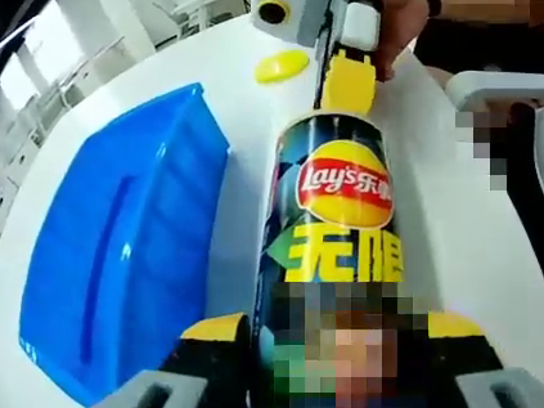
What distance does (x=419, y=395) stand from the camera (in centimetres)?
6.1

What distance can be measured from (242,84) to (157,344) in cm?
30.5

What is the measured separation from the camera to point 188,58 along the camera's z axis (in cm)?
49.5

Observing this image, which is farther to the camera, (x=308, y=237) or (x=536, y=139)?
(x=536, y=139)

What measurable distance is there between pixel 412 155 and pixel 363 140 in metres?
0.084

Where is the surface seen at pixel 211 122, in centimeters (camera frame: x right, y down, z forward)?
(-5.2, -6.5, 21.5)

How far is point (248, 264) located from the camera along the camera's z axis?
17.7 centimetres

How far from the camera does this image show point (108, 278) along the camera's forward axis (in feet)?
0.711

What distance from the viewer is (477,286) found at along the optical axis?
11.2 centimetres

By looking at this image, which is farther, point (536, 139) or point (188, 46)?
point (188, 46)

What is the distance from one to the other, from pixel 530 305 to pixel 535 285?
13mm

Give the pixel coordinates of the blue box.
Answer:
(125, 245)

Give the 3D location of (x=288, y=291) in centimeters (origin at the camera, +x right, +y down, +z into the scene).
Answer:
(0.5, 2.9, 8.8)

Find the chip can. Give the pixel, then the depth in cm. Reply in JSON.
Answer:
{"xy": [333, 222], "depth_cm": 9.5}

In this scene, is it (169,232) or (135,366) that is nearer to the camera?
(135,366)

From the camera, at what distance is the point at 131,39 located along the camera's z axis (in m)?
2.963

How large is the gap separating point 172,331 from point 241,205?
10.7 cm

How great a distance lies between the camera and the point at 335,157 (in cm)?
11.0

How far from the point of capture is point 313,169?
0.360ft
